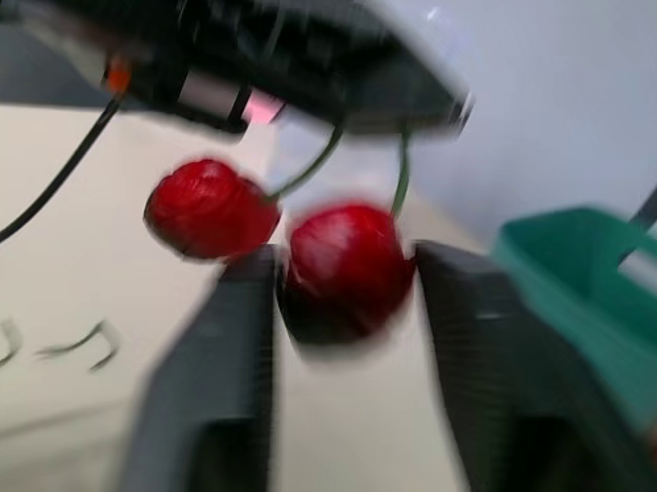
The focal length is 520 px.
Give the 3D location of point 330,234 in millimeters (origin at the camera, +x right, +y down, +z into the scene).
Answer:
(0, -2, 93)

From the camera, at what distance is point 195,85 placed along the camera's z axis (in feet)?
0.428

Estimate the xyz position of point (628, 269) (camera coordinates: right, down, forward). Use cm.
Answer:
(31.4, 2.4, 55.6)

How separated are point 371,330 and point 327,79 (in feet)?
0.189

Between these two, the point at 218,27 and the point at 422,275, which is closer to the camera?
the point at 422,275

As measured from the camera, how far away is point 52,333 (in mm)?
360

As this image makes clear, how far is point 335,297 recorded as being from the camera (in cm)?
8.9

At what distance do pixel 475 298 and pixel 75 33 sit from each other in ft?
0.334

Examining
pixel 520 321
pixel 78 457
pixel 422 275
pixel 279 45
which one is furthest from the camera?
pixel 78 457

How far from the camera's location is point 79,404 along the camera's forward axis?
32.5 cm

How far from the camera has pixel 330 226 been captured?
0.309ft

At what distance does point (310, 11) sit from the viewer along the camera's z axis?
0.364 feet

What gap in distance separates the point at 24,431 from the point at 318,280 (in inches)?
11.57

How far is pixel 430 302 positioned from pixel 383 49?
57 mm

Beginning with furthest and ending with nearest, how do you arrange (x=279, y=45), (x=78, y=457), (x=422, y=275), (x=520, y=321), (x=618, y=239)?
(x=618, y=239) > (x=78, y=457) > (x=279, y=45) > (x=422, y=275) > (x=520, y=321)

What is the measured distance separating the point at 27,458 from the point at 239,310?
0.289m

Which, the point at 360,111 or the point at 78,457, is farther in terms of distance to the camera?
the point at 78,457

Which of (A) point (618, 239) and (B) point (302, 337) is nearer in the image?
(B) point (302, 337)

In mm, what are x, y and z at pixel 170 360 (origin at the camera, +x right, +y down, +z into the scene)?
(-20, 15, 66)

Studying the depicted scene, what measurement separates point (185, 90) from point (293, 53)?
0.108 ft

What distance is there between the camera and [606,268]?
1.872 feet

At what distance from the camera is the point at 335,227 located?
9.3 cm

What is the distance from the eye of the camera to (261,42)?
119mm
